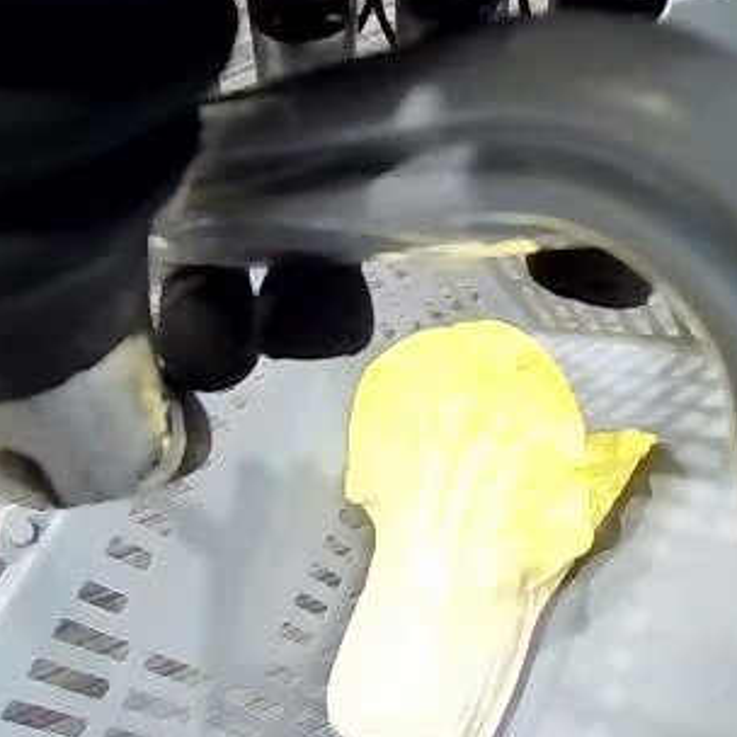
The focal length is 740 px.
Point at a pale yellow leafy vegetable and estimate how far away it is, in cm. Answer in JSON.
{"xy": [481, 524], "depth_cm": 30.5}
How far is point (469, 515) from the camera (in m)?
0.307
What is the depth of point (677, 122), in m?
0.063
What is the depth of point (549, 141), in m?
0.066
